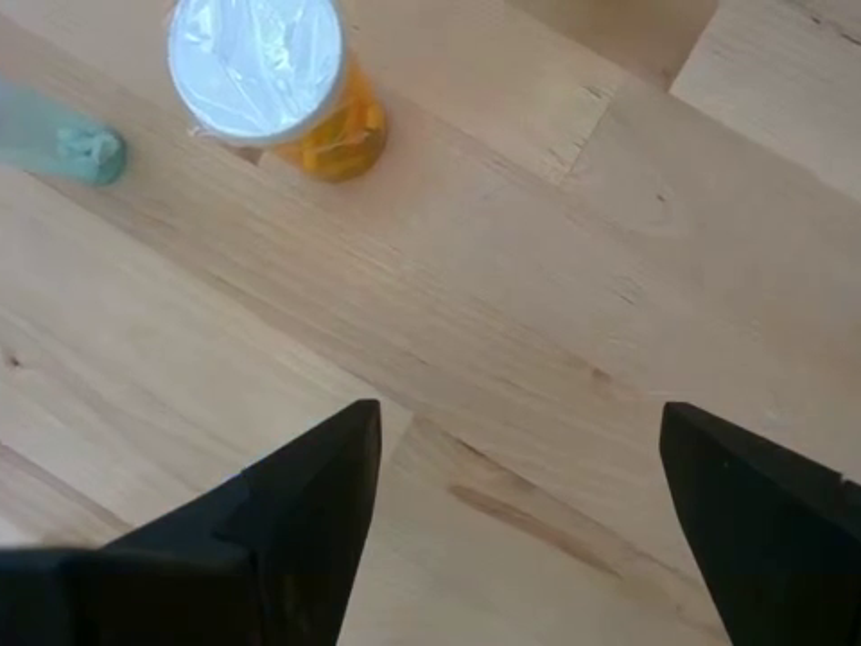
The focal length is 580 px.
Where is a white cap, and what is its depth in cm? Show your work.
Location: (257, 52)
Edge pixels: (173, 72), (345, 72)
Span in the image = 345 − 173 = 172 px
Physical span ≈ 4.4 cm
Distance = focal length × physical span ÷ span in the image = 580 × 4.4 ÷ 172 = 14.8 cm
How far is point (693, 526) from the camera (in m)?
0.093
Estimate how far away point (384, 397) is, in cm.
21.1
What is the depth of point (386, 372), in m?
0.211
